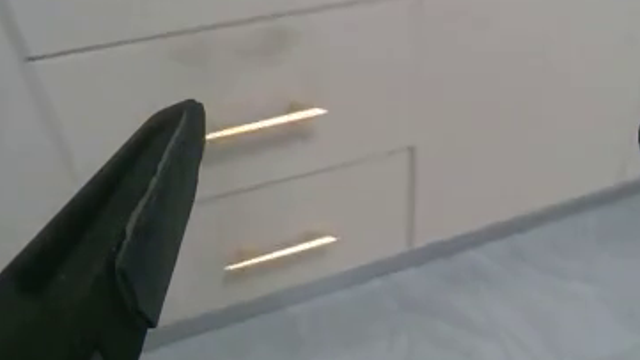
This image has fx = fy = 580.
- more remote of the surface at (x=633, y=20) and the surface at (x=424, y=219): surface at (x=424, y=219)
- the surface at (x=575, y=250) / the surface at (x=424, y=219) distance (mm): 258
- extra depth of the surface at (x=484, y=258) over the surface at (x=66, y=15) (mm): 384
